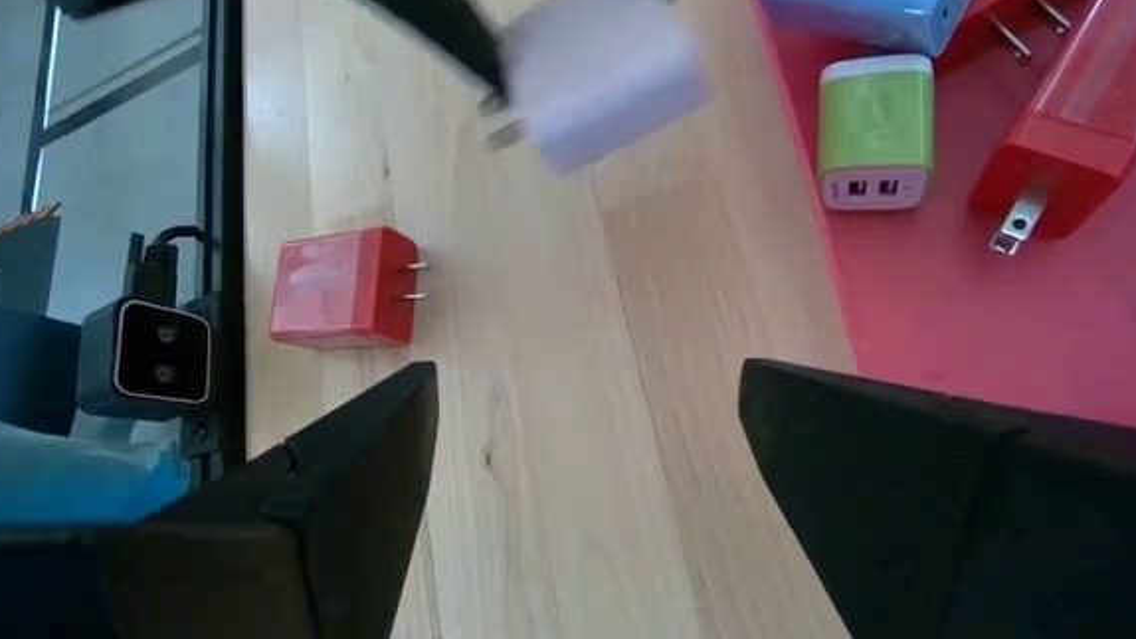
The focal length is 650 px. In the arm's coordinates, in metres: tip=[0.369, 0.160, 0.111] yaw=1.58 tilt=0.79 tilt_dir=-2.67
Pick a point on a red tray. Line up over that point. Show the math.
Red tray: at (1036, 331)
Going straight down, the gripper lands at: (723, 445)
Offset right in the image ≈ 0.093 m
Offset up in the image ≈ 0.030 m
Image right, in the arm's axes = (cos(yaw), sin(yaw)) = (cos(1.58), sin(1.58)) = (-0.009, 1.000)
Image up, in the arm's axes = (-sin(yaw), cos(yaw)) = (-1.000, -0.009)
Move = offset right × image right + offset up × image up = 0.093 × (-0.009, 1.000) + 0.030 × (-1.000, -0.009) = (-0.031, 0.093) m
Target = tip + move = (0.369, 0.160) + (-0.031, 0.093) = (0.338, 0.253) m
Length of the move = √((-0.031)² + 0.093²) = 0.098 m
Lined up before moving (within 0.02 m)? 0.098 ≥ 0.02, so no
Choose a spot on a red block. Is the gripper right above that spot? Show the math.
Red block: at (345, 272)
Going straight down, the gripper lands at: (723, 445)
Offset right in the image ≈ -0.141 m
Offset up in the image ≈ 0.073 m
Image right, in the arm's axes = (cos(yaw), sin(yaw)) = (cos(1.58), sin(1.58)) = (-0.009, 1.000)
Image up, in the arm's axes = (-sin(yaw), cos(yaw)) = (-1.000, -0.009)
Move = offset right × image right + offset up × image up = -0.141 × (-0.009, 1.000) + 0.073 × (-1.000, -0.009) = (-0.072, -0.142) m
Target = tip + move = (0.369, 0.160) + (-0.072, -0.142) = (0.297, 0.018) m
Length of the move = √((-0.072)² + (-0.142)²) = 0.159 m
Lined up (within 0.02 m)? 0.159 ≥ 0.02, so no
